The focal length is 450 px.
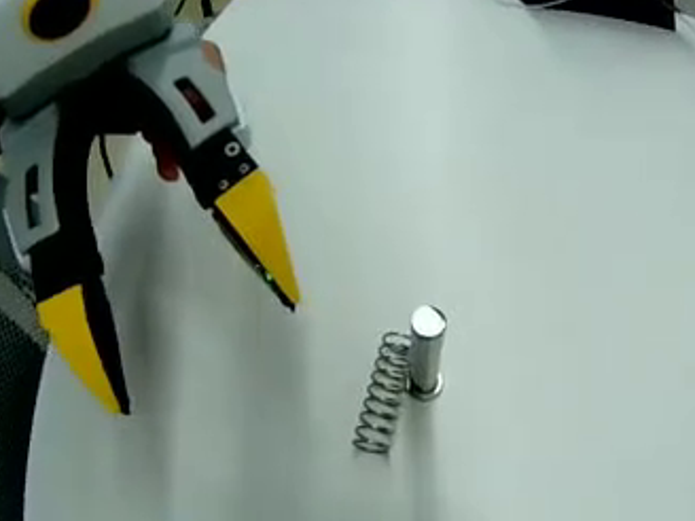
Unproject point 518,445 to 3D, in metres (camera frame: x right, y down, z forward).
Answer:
(0.070, 0.077, 0.165)

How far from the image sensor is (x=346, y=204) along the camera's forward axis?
0.26 m

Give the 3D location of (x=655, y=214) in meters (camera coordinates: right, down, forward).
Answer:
(0.190, -0.037, 0.234)

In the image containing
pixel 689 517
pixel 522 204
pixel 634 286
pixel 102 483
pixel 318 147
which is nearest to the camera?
pixel 689 517

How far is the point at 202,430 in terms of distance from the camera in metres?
0.19

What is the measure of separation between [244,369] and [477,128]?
21.5 centimetres

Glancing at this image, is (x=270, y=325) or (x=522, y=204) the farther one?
(x=522, y=204)

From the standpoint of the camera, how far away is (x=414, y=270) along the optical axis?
22.4 centimetres

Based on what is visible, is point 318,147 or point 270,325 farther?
point 318,147

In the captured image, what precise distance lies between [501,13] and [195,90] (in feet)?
1.30

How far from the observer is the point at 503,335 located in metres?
0.20

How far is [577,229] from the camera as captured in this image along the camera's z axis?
0.756 feet

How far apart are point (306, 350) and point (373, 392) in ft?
0.13

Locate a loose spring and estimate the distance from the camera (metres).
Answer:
(384, 394), 0.182 metres

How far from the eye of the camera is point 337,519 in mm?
157

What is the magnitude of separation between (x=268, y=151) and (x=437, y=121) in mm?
116

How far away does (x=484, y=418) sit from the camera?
0.17m

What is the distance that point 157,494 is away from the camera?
0.17 m
